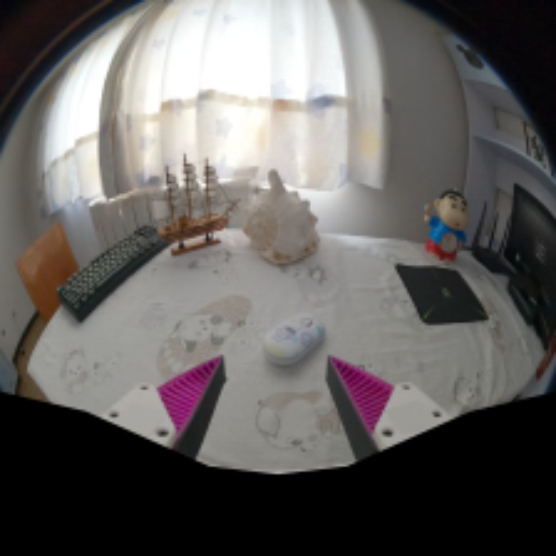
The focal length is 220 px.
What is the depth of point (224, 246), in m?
0.54
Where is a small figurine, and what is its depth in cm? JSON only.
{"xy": [445, 227], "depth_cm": 48.1}
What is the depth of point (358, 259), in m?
0.51
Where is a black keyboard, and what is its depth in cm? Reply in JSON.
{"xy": [107, 271], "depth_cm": 36.2}
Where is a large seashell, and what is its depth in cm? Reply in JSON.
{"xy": [281, 229], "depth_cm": 45.7}
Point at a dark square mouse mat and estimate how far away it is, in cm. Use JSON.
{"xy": [445, 299], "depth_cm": 38.7}
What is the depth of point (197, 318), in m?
0.34
